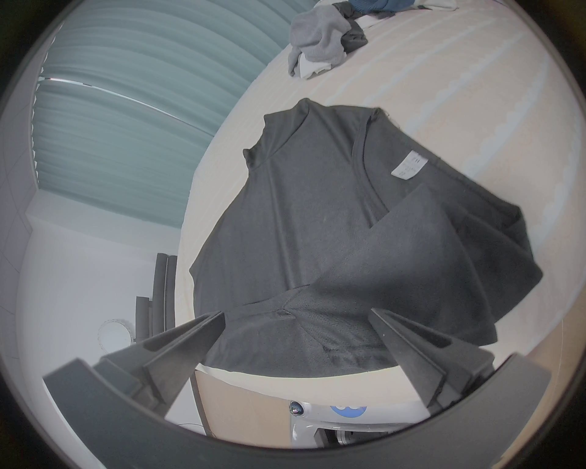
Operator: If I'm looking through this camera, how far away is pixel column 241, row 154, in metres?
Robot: The depth is 0.430 metres.
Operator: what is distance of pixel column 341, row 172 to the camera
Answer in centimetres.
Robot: About 16.9 centimetres from the camera.
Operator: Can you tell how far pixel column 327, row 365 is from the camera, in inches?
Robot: I'd say 4.9 inches.
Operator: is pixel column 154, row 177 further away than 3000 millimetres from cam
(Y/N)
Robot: N.
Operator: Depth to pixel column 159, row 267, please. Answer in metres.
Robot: 1.704 metres or so.
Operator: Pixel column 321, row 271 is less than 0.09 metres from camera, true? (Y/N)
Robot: N.
